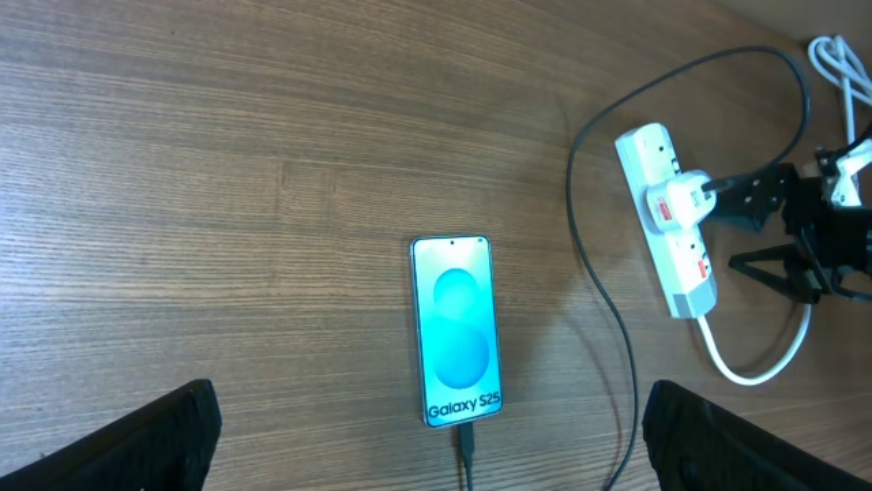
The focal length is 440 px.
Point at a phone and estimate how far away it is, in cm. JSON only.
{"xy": [453, 272], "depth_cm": 35.4}
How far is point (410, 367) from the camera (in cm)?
34.0
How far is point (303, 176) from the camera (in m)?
0.316
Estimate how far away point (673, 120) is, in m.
0.508
